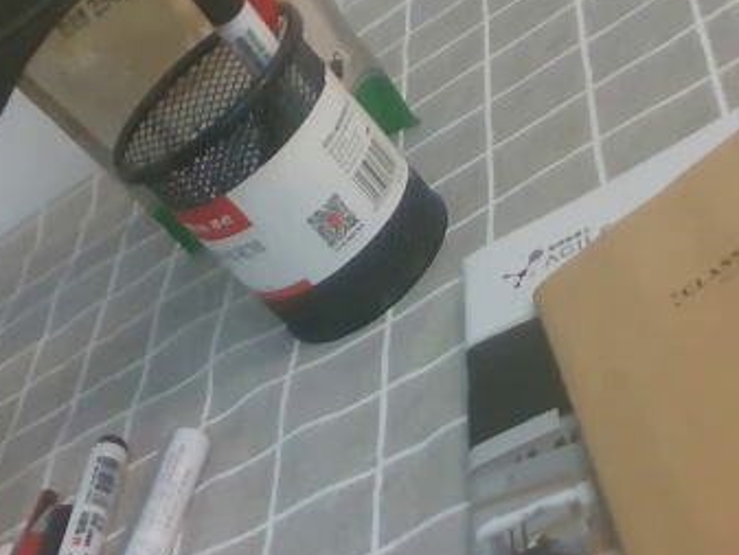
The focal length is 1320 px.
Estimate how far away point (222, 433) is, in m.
0.539
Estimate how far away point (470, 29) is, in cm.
64.9
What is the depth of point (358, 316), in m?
0.519
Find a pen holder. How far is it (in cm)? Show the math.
Position in the image: (281, 178)
Endpoints: (178, 63), (406, 291)
Apparent size = √((406 - 178)² + (291 - 63)²) = 322 px
Real size ≈ 12.0 cm
Depth = focal length · real size / apparent size = 1320 · 12.0 / 322 = 49.2 cm
